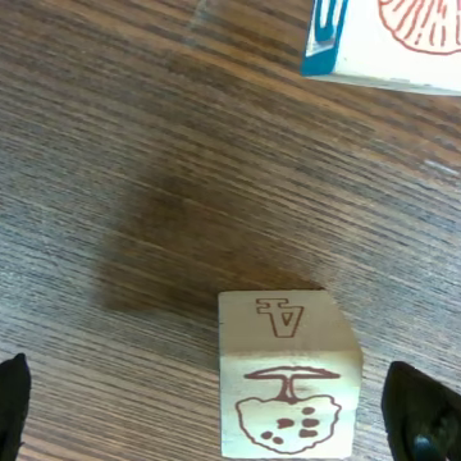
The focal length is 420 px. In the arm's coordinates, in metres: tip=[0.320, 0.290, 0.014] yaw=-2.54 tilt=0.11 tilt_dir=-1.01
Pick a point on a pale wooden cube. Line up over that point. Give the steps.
Pale wooden cube: pixel (291, 360)
Where the gripper would land: (205, 324)
Gap right in the image: about 0.018 m
Gap up in the image: about 0.010 m, after correcting for the viewing angle (in raw pixels, the point is below the landing spot)
Image right, in the arm's axes = (cos(yaw), sin(yaw)) = (cos(-2.54), sin(-2.54)) = (-0.824, -0.566)
Image up, in the arm's axes = (-sin(yaw), cos(yaw)) = (0.566, -0.824)
Move = gap right * image right + gap up * image up = 0.018 * (-0.824, -0.566) + 0.010 * (0.566, -0.824) = (-0.009, -0.018) m
Goal = tip + move = (0.320, 0.290) + (-0.009, -0.018) = (0.311, 0.272) m
Length of the move = sqrt((-0.009)^2 + (-0.018)^2) = 0.02012 m
Lined up before the move (within 0.02 m)? 0.02012 >= 0.02, so no
